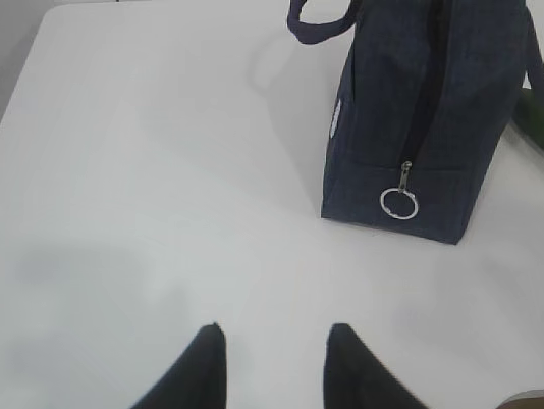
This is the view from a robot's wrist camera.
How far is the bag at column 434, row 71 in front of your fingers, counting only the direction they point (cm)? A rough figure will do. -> 14 cm ahead.
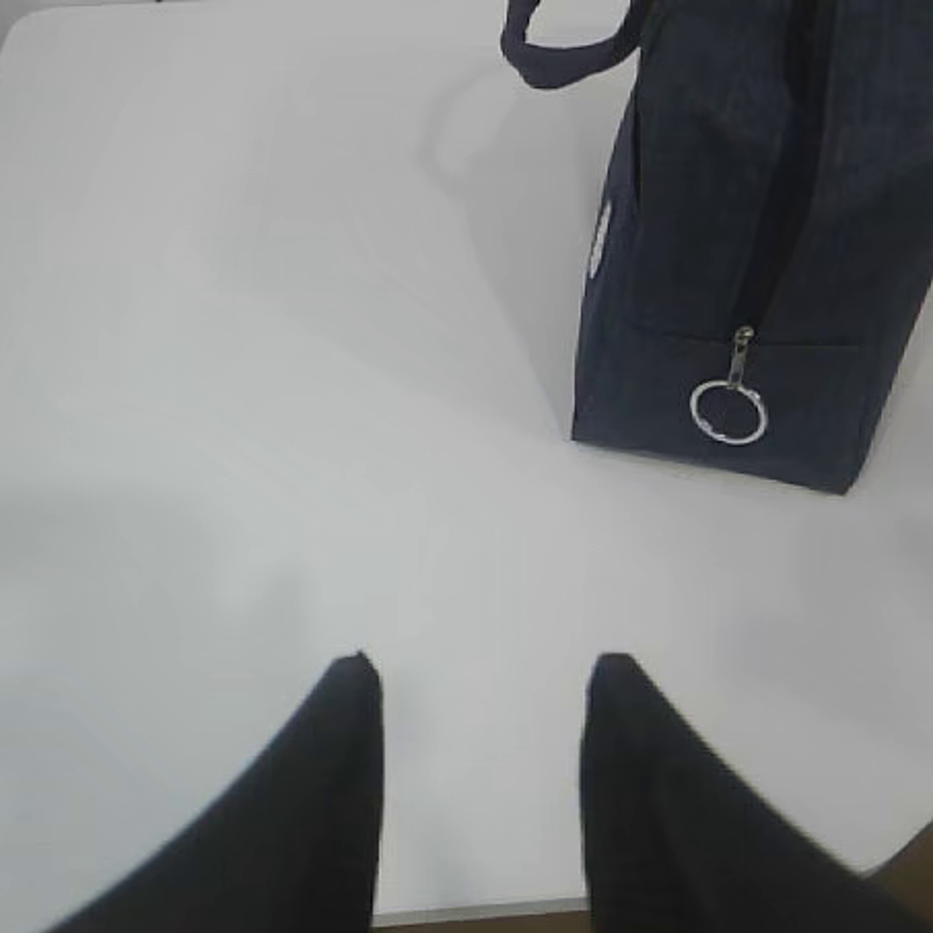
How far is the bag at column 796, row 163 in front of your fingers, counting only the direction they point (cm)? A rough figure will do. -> 14 cm ahead.
